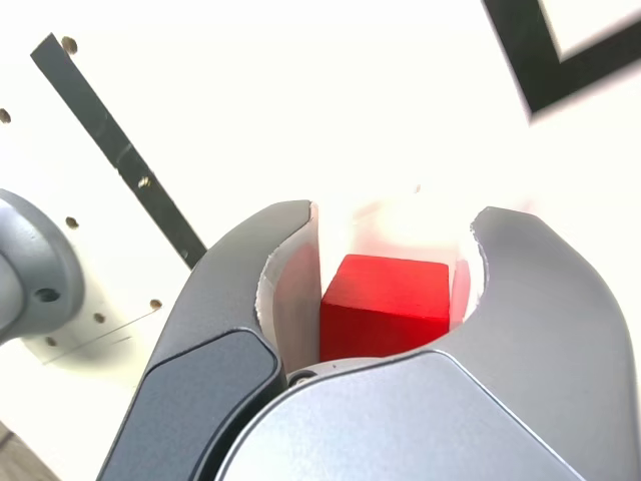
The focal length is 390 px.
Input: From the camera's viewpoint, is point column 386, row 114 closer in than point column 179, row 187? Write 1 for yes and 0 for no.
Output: 1
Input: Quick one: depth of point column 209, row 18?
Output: 17.2 cm.
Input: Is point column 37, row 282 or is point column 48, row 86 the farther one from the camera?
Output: Point column 37, row 282.
